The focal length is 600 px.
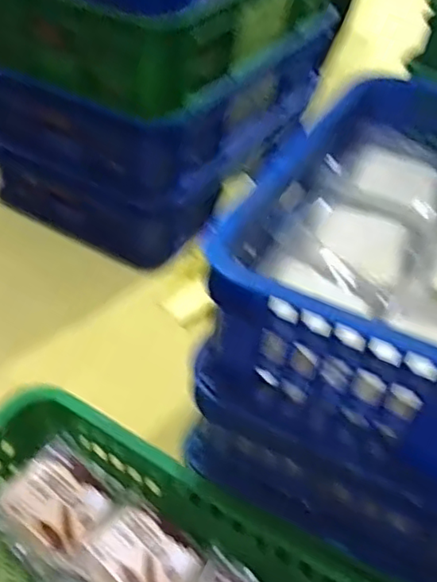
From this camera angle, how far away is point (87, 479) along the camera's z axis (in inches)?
24.68

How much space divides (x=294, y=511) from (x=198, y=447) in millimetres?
112

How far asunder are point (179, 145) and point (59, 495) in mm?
564

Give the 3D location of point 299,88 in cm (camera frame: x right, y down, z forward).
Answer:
(15.2, -38.2, 122.7)

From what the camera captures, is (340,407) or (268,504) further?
(268,504)

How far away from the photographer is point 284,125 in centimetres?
124.0

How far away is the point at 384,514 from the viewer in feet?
1.710

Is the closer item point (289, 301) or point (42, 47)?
point (289, 301)

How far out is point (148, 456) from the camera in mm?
606

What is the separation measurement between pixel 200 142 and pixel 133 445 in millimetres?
558

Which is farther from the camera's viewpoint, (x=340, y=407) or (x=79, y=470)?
(x=79, y=470)

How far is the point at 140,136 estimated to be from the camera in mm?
942

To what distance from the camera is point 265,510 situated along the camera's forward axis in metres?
0.568

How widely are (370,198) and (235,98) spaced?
46.8 centimetres

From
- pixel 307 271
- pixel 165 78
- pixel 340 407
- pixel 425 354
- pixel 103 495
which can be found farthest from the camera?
pixel 165 78

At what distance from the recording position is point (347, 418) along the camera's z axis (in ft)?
1.559

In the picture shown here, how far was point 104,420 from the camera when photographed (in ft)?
2.058

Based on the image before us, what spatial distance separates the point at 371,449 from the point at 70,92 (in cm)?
72.1

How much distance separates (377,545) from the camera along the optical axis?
532 millimetres

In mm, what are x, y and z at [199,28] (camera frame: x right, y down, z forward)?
(-28, -346, 848)

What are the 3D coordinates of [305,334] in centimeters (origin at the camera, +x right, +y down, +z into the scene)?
(6.3, 3.3, 44.3)

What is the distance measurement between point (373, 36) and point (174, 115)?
80.5 cm

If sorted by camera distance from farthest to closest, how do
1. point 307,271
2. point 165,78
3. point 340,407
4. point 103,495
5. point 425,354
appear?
point 165,78
point 103,495
point 307,271
point 340,407
point 425,354
